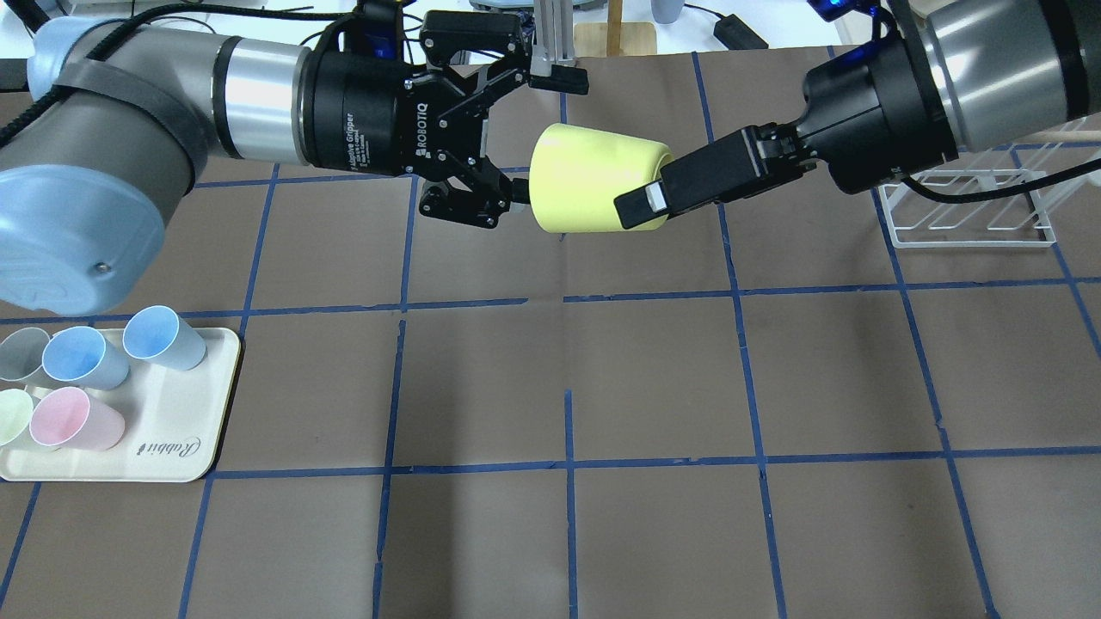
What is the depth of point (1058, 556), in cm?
71.3
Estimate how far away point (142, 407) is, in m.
0.849
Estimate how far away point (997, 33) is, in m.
0.268
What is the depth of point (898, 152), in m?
0.304
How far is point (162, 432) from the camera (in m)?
0.833
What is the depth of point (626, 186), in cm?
38.4
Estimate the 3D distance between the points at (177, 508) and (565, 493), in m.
0.514
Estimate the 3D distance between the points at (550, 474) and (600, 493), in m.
0.068
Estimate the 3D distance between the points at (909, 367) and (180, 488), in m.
0.991
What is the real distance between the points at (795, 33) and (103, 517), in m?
1.393
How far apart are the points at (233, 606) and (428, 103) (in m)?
0.688
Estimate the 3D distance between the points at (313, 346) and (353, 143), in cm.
57.0
